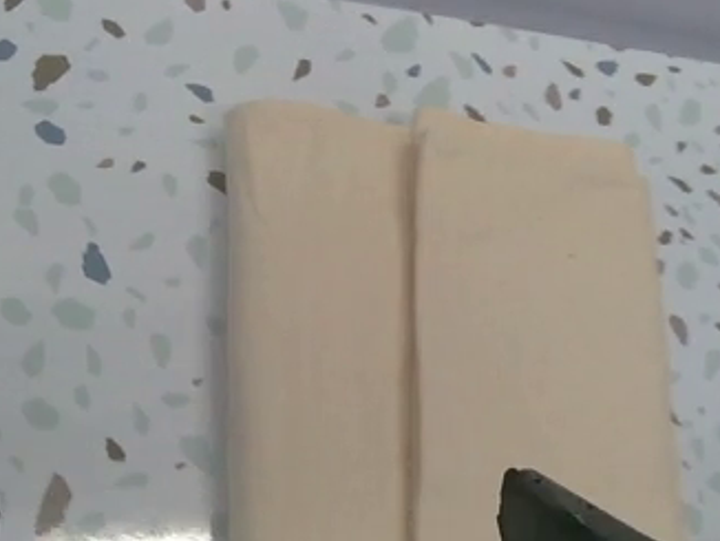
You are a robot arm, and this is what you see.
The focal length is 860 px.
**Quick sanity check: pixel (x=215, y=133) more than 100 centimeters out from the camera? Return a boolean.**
False

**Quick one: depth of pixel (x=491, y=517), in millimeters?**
402

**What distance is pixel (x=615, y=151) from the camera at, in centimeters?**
51.4

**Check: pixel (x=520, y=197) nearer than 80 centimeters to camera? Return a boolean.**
True

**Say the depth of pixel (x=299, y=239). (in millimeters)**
425

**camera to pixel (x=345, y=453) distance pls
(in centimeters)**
38.8

